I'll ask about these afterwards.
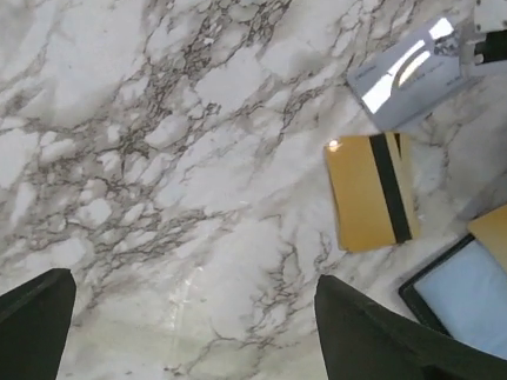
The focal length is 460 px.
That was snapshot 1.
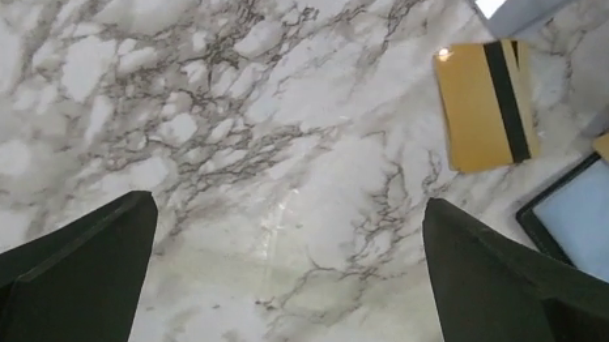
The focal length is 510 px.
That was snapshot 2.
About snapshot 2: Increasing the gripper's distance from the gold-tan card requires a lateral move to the left.
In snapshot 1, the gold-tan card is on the right.
